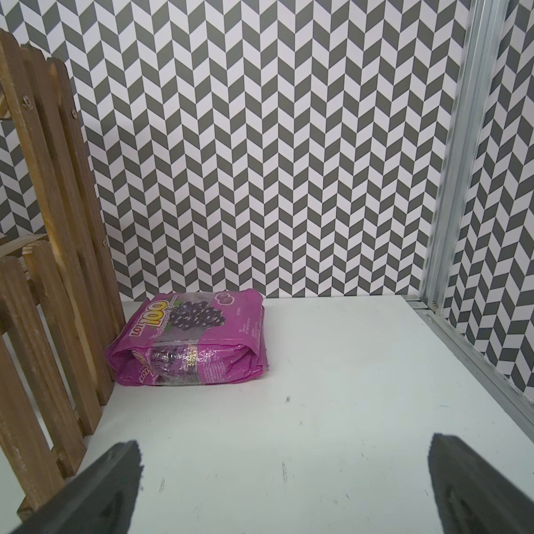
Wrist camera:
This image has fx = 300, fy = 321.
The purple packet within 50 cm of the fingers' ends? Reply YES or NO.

YES

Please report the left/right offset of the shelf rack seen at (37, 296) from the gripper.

Should be 17.4 cm left.

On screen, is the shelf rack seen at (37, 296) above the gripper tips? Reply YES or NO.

YES.

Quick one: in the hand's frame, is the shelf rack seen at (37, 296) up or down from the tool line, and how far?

Shift 2.1 cm down.

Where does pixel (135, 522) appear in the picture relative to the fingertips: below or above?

In the picture, pixel (135, 522) is below the fingertips.

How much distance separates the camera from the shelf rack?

22.1 cm or so.

